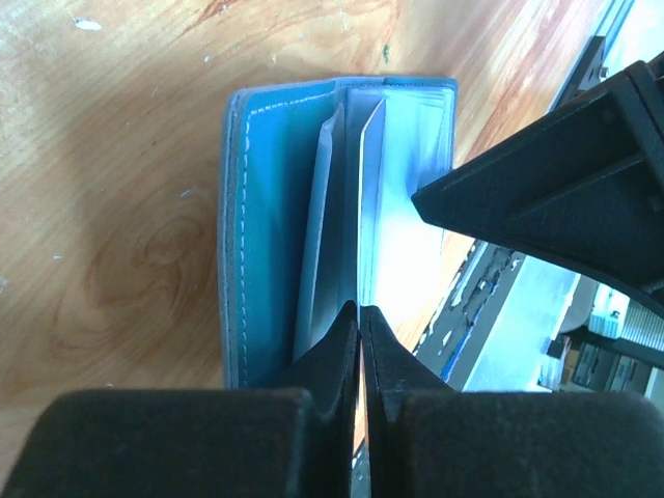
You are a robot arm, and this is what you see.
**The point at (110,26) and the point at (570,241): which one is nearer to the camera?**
point at (110,26)

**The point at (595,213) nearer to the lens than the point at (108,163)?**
nope

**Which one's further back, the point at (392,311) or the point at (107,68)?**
point at (392,311)

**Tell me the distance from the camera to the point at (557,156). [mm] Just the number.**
138

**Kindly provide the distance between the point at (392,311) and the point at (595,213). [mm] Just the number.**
99

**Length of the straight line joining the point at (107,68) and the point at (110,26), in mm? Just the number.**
8

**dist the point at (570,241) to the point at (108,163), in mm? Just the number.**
135

